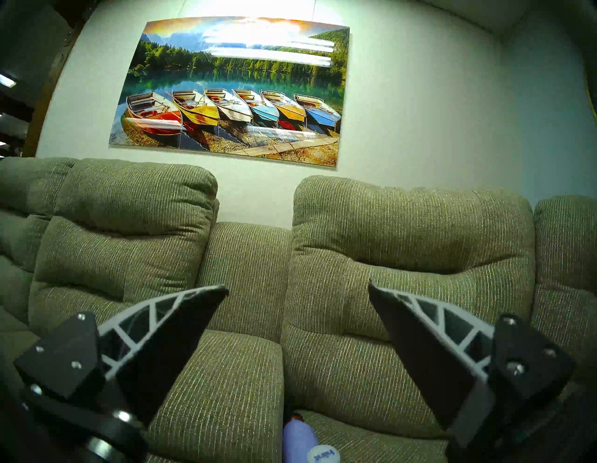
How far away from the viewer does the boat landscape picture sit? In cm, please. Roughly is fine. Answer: 107 cm
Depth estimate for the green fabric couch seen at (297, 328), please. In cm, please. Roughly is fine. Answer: 60 cm
